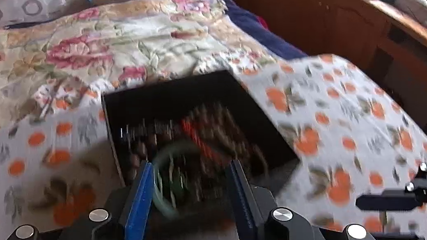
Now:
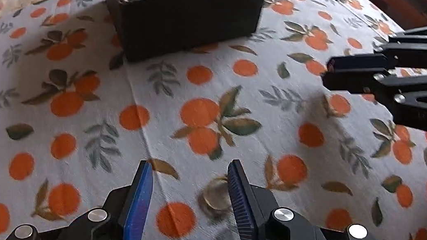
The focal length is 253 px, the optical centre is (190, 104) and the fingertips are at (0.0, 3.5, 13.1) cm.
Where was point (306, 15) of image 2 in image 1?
[330, 149]
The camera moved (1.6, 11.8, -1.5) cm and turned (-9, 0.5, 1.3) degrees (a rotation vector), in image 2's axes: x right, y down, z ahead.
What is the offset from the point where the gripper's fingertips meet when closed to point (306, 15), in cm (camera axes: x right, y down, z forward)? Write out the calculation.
Match in image 1: (330, 149)
Lens distortion: too large to triangulate
Depth ~ 27.4 cm
Right of the camera ~ 14.2 cm
Down from the camera ~ -11.0 cm
Offset = (right, down, depth) - fingertips = (14.2, -11.0, 27.4) - (0.0, 3.5, 13.1) = (14.2, -14.5, 14.3) cm
Between the fingers? no
